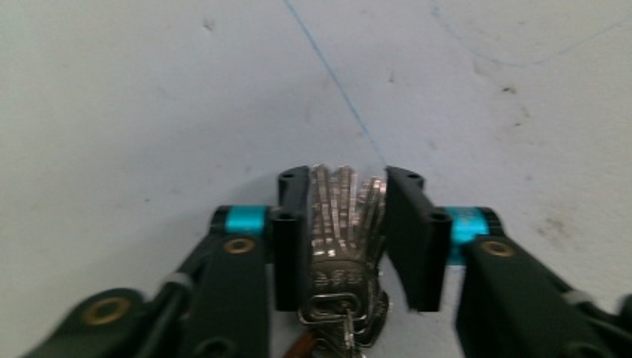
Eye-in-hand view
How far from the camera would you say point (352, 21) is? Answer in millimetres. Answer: 128 mm
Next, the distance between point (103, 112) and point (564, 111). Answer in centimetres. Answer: 17.4 cm
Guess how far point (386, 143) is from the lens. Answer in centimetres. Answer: 11.8 cm
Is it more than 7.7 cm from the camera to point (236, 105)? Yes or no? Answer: yes
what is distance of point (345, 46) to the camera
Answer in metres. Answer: 0.125 m
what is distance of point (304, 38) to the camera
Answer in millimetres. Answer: 125 mm
